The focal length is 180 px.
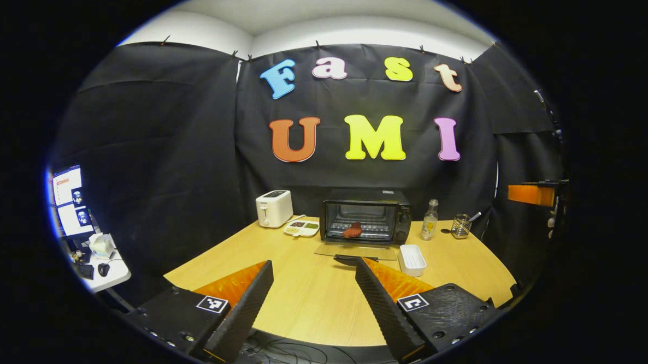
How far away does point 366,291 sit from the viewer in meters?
0.11

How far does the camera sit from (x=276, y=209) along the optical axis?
0.75 metres

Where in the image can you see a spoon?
(476, 216)

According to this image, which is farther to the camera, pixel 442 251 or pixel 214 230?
pixel 214 230

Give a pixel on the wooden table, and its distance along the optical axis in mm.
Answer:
(306, 294), 347 mm

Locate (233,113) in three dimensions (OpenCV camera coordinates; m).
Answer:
(-0.561, -0.498, 0.917)

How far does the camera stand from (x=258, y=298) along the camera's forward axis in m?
0.09

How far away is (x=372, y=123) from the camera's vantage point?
0.90 m

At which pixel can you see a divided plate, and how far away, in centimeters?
(301, 227), 75.3 centimeters

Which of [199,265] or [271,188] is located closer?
[199,265]

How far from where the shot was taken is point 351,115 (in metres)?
0.91

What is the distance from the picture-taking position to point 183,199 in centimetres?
70.6

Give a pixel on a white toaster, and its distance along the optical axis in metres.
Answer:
(274, 207), 0.741 metres

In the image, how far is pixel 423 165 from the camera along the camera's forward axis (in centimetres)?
85.3

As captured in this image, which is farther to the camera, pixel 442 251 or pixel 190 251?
pixel 190 251

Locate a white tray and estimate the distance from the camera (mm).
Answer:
(411,258), 456 mm

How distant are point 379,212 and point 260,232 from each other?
0.55 m

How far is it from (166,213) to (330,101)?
115.5 centimetres

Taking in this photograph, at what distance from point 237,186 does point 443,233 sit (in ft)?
3.82

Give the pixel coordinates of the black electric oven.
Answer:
(364, 220)

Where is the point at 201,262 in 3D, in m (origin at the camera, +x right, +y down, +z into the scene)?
(-0.412, 0.307, 0.420)

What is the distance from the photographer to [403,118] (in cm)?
85.9

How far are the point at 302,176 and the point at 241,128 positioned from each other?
523mm
